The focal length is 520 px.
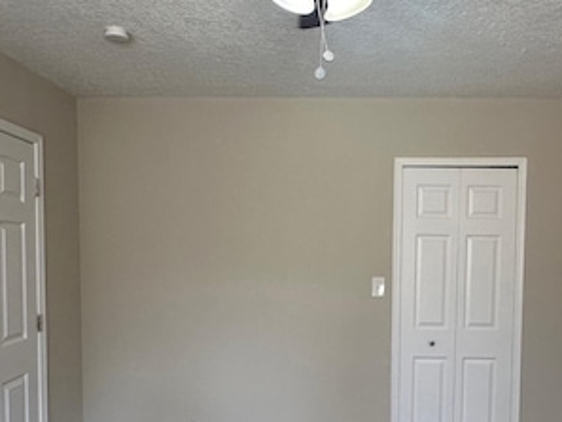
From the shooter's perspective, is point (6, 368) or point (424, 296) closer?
point (6, 368)

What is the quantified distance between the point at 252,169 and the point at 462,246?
137cm

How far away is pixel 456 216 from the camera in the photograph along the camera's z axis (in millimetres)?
3114

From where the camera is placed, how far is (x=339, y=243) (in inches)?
124

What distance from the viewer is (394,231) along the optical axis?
312 cm

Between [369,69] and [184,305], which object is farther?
[184,305]

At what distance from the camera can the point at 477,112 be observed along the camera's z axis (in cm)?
313

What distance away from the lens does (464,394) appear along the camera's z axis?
120 inches

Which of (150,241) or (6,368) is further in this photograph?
(150,241)

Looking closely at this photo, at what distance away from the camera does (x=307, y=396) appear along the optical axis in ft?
10.1

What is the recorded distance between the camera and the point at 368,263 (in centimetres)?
312

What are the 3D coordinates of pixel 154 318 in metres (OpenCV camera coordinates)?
(-0.77, 0.68, 3.20)

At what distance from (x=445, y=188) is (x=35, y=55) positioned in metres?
2.29

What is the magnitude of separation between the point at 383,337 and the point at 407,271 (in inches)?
17.2

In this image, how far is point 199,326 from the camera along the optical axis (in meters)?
3.18

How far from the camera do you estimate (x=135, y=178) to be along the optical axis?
10.7 feet

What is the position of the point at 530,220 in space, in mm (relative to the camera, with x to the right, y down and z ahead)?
(1528, 68, 3051)

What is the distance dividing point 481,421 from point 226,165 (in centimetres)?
225

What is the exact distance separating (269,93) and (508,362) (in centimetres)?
218

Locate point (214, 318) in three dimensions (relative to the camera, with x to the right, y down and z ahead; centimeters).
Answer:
(-40, 68, 317)

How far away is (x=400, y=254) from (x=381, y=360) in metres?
0.67
